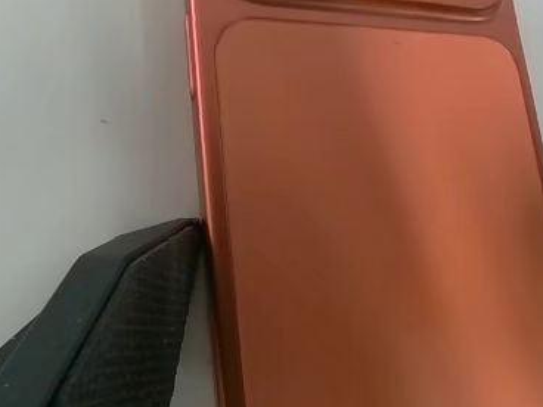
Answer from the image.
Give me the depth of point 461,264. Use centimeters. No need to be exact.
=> About 11 centimeters.
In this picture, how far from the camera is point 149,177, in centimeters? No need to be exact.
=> About 11 centimeters.
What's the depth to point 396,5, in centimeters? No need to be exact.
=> About 11 centimeters.
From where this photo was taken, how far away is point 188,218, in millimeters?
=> About 102 millimeters.
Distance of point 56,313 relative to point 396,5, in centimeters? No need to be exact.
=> About 8 centimeters.
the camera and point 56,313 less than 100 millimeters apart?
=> Yes.
